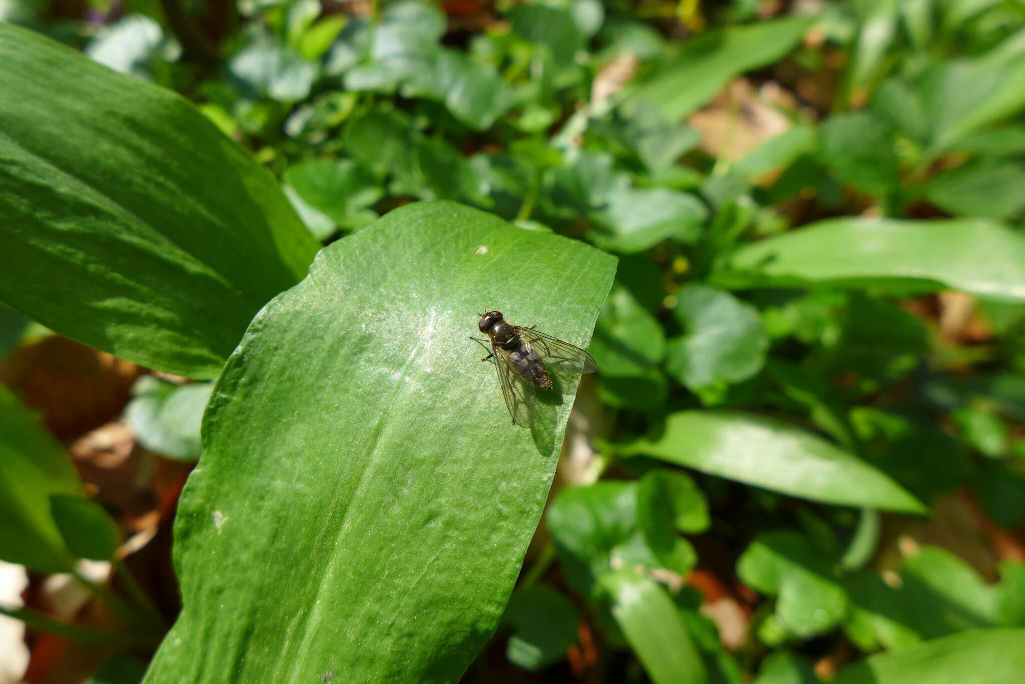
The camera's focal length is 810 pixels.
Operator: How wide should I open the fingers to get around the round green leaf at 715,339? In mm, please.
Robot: 18
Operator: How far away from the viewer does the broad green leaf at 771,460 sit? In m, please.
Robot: 0.137
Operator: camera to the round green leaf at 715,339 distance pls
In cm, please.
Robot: 14.4
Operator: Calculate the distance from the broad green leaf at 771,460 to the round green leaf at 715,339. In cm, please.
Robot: 2.3
